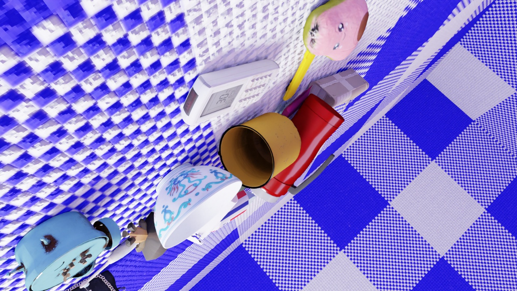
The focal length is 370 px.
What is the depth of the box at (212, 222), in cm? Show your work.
Edge pixels: (191, 241), (238, 198)
Real span parallel to the image plane ≈ 11.3 cm
Span in the image = sqrt((238 - 191)^2 + (241 - 198)^2) = 64 px
Depth = focal length * real span / span in the image = 370 * 11.3 / 64 = 65.3 cm
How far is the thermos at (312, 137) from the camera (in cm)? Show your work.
Edge pixels: (322, 100), (270, 202)
Real span parallel to the image plane ≈ 20.7 cm
Span in the image = sqrt((322 - 270)^2 + (202 - 100)^2) = 114 px
Depth = focal length * real span / span in the image = 370 * 20.7 / 114 = 67.2 cm
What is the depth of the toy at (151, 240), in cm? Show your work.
Edge pixels: (139, 220), (163, 254)
Real span parallel to the image plane ≈ 6.5 cm
Span in the image = sqrt((163 - 139)^2 + (254 - 220)^2) = 42 px
Depth = focal length * real span / span in the image = 370 * 6.5 / 42 = 57.3 cm
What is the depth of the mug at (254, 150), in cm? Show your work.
Edge pixels: (228, 171), (291, 121)
Real span parallel to the image plane ≈ 13.0 cm
Span in the image = sqrt((291 - 228)^2 + (171 - 121)^2) = 80 px
Depth = focal length * real span / span in the image = 370 * 13.0 / 80 = 60.1 cm
